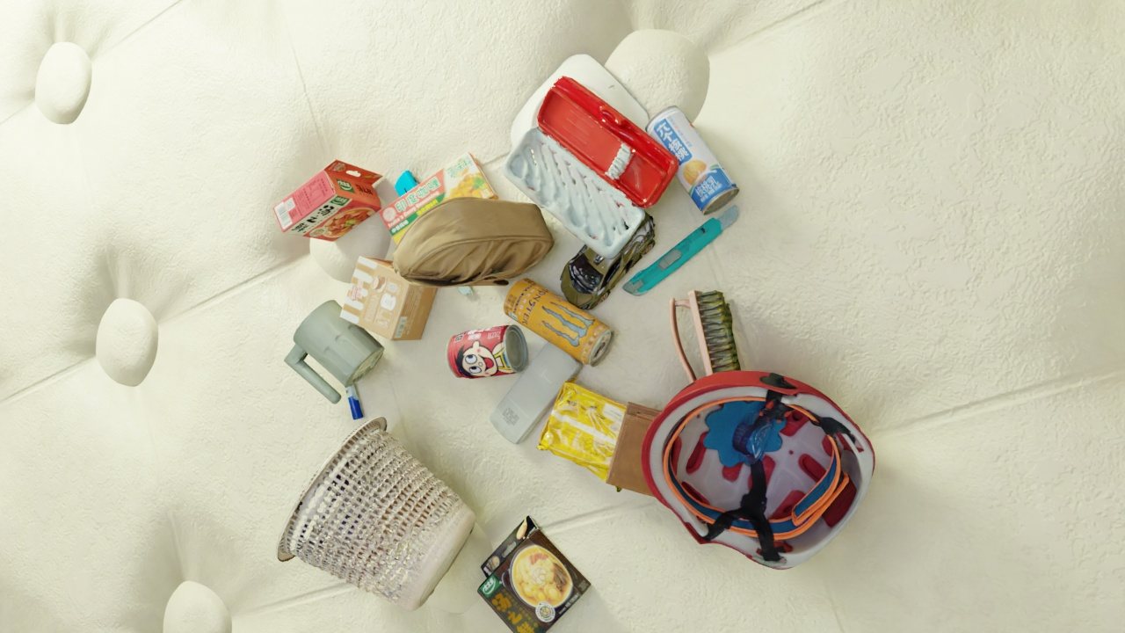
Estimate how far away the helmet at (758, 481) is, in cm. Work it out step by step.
Opposite edges: (684, 387), (834, 537)
Actual span across the view ~ 23.8 cm
Span in the image = sqrt((834 - 684)**2 + (537 - 387)**2) = 212 px
Focal length ~ 810 px
Depth = focal length * actual span / span in the image = 810 * 23.8 / 212 = 90.9 cm
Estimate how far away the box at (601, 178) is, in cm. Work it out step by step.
Opposite edges: (538, 106), (657, 201)
Actual span across the view ~ 19.2 cm
Span in the image = sqrt((657 - 538)**2 + (201 - 106)**2) = 152 px
Depth = focal length * actual span / span in the image = 810 * 19.2 / 152 = 102.3 cm
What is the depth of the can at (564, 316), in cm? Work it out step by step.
Opposite edges: (508, 289), (608, 352)
Actual span across the view ~ 15.3 cm
Span in the image = sqrt((608 - 508)**2 + (352 - 289)**2) = 118 px
Depth = focal length * actual span / span in the image = 810 * 15.3 / 118 = 105.0 cm
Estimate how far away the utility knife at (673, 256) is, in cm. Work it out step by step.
Opposite edges: (627, 292), (738, 210)
Actual span across the view ~ 17.4 cm
Span in the image = sqrt((738 - 627)**2 + (292 - 210)**2) = 138 px
Depth = focal length * actual span / span in the image = 810 * 17.4 / 138 = 102.1 cm
